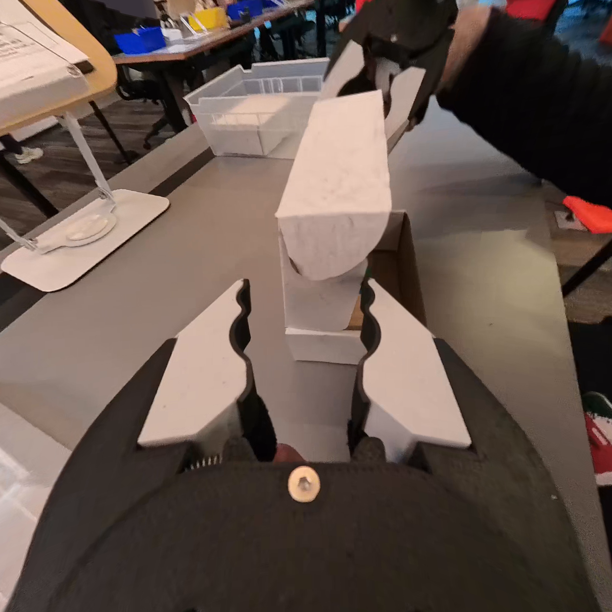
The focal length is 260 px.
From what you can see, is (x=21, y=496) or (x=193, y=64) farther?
(x=193, y=64)

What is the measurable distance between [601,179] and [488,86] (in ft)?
0.541

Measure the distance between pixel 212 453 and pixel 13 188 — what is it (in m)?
3.912

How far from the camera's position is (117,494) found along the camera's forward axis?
0.168 ft

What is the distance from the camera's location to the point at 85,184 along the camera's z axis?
92.59 inches

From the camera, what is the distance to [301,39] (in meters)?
3.717

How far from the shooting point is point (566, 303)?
108.1 cm

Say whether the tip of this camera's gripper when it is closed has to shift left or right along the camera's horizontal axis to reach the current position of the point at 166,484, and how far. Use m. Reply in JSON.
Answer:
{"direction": "left", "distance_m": 0.027}

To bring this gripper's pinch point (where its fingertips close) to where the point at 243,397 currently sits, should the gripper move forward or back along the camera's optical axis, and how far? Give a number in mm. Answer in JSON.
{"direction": "back", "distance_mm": 82}

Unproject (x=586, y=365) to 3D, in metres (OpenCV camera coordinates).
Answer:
(0.321, 0.068, 0.294)

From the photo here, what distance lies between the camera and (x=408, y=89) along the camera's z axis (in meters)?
0.233

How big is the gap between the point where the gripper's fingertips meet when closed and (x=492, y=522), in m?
0.123

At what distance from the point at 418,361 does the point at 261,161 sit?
0.529m

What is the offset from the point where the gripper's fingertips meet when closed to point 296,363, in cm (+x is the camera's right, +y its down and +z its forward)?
(-0.9, 6.9, 8.9)

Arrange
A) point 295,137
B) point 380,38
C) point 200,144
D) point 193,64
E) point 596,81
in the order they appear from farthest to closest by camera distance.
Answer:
1. point 193,64
2. point 200,144
3. point 295,137
4. point 596,81
5. point 380,38

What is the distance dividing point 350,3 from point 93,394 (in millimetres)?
6691

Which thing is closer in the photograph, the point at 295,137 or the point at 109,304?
the point at 109,304

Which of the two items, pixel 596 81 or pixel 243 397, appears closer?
pixel 243 397

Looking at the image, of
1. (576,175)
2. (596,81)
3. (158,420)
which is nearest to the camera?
(158,420)

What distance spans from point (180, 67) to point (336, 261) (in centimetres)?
274.9

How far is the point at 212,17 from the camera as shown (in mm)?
2177

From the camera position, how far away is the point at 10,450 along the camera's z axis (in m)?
0.222

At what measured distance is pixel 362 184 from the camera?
0.107 meters

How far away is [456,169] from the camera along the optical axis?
0.405m

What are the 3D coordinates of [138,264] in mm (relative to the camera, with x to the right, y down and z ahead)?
(-233, -58, 356)

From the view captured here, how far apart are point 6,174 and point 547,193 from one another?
3060 mm

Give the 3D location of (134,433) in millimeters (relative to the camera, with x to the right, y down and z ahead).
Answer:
(-41, 31, 62)
